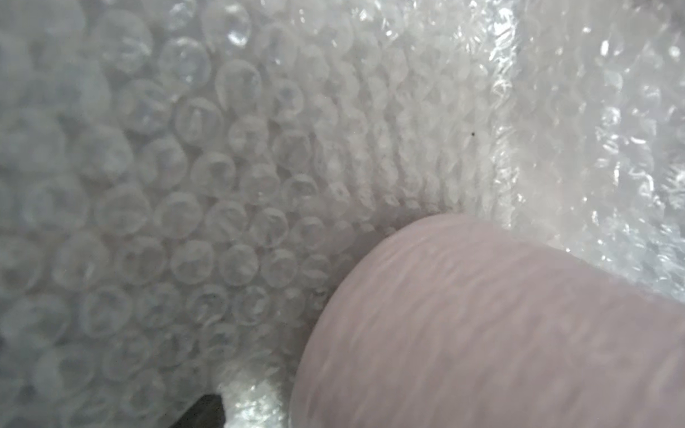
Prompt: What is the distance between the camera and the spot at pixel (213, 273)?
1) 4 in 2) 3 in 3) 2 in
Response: 1

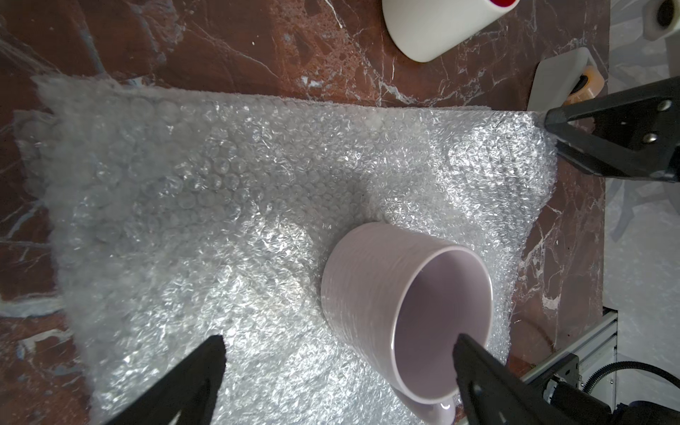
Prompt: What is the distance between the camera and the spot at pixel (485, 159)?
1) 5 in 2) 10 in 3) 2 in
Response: 2

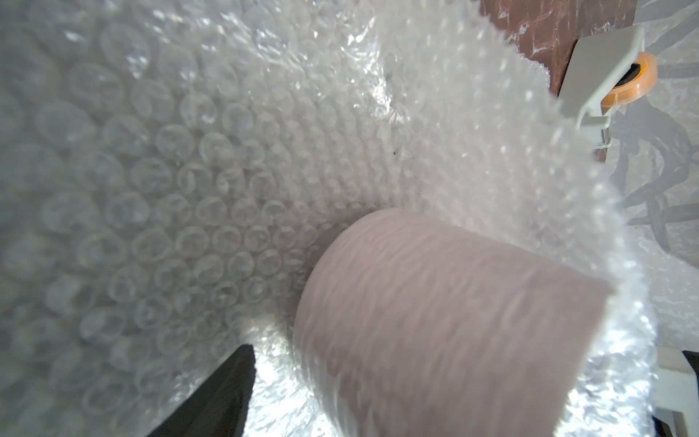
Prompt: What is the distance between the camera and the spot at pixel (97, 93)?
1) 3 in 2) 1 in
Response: 1

